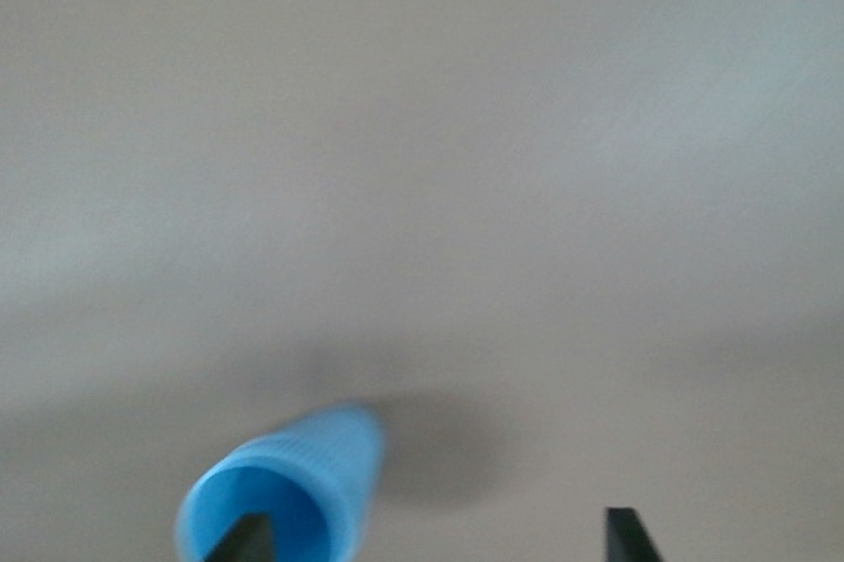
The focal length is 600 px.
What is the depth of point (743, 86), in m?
0.36
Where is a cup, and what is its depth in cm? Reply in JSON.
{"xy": [287, 507], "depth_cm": 32.1}
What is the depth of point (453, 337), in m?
0.39
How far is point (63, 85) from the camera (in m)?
0.38
